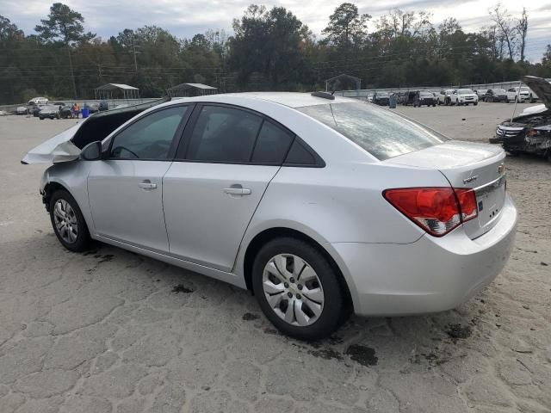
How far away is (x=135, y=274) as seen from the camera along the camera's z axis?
13.5 feet

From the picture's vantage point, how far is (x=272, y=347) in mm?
2914

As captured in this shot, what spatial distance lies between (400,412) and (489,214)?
1.31 meters

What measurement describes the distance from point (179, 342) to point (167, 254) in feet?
2.75

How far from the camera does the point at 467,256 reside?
244 cm

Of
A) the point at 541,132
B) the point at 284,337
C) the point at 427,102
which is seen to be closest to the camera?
the point at 284,337

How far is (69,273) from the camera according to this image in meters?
4.19

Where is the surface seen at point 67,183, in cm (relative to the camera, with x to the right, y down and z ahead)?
(-205, -22, 440)

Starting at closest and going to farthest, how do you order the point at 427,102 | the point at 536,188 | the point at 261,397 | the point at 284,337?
1. the point at 261,397
2. the point at 284,337
3. the point at 536,188
4. the point at 427,102

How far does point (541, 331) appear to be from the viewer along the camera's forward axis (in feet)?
9.77

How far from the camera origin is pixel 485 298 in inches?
136

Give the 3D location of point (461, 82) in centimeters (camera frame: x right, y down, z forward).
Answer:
(3324, -2219, 7962)

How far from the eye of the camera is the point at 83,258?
4.53 meters

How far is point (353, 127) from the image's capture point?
299cm

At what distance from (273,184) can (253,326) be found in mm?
1061

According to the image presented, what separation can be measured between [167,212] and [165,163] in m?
0.39

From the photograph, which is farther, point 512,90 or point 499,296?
point 512,90

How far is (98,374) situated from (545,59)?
299 ft

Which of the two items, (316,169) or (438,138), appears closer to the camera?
(316,169)

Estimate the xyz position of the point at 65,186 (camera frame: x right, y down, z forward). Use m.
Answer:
(-2.09, -0.20, 4.44)

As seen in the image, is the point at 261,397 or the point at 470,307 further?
the point at 470,307

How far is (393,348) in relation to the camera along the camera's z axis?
2875 mm

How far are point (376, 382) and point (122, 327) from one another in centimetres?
180
